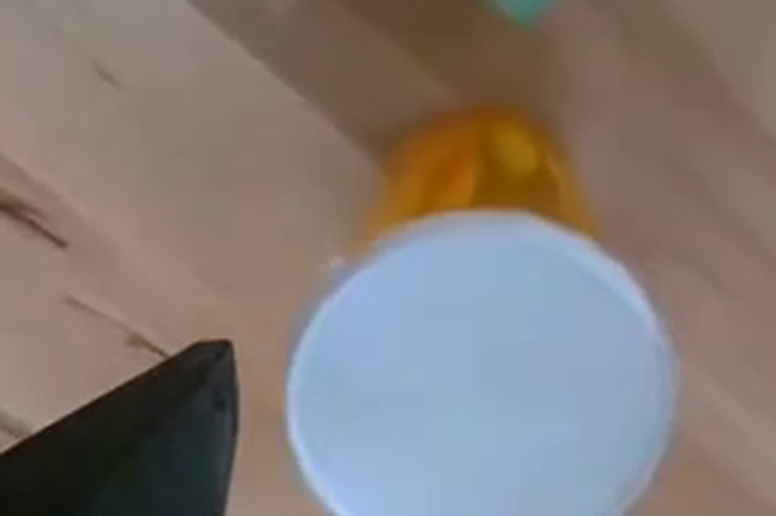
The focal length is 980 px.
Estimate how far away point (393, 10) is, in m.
0.16
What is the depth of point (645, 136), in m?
0.17
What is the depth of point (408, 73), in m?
0.17
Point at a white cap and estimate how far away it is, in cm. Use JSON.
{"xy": [480, 379], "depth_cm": 11.0}
